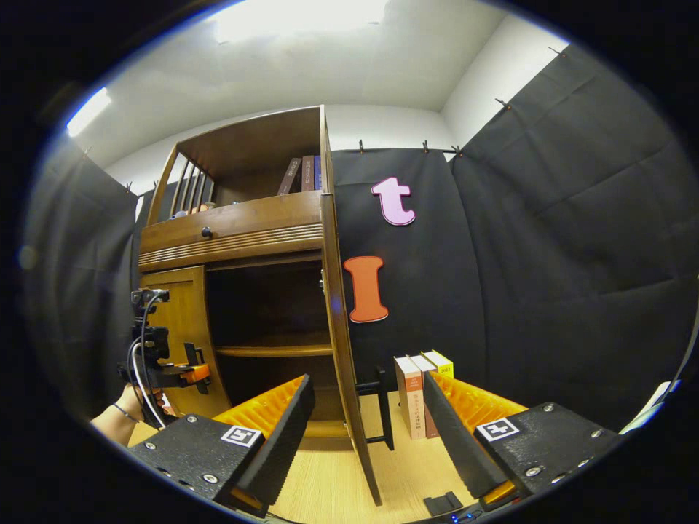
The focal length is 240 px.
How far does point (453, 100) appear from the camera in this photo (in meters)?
1.827

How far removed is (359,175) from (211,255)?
37.21 inches

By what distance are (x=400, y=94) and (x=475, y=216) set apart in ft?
6.850

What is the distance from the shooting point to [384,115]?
2083 millimetres

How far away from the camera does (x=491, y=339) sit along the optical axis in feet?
3.044

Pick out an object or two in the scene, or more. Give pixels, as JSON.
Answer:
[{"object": "strip light", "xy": [88, 110]}, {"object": "pale wood floor", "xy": [397, 465]}, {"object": "ceiling", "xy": [332, 65]}]

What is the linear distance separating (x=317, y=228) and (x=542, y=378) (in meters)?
1.035

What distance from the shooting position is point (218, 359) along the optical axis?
47.0cm

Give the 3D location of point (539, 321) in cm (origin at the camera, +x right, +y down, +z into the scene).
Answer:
(74.5, 26.3, 67.1)

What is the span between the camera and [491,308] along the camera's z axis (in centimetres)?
95.4

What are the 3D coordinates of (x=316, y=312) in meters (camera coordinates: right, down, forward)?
(-0.131, 0.224, 0.889)

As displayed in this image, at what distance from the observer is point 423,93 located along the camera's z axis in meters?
1.902

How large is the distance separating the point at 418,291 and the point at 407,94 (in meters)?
2.528

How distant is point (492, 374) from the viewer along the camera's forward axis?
2.836 ft

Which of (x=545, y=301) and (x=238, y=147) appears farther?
(x=238, y=147)

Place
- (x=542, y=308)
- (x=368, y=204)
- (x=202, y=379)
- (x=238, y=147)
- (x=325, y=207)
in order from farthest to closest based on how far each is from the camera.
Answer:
(x=368, y=204)
(x=238, y=147)
(x=542, y=308)
(x=202, y=379)
(x=325, y=207)

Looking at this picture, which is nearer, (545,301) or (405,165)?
(545,301)

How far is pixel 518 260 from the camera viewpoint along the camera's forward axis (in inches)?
32.12
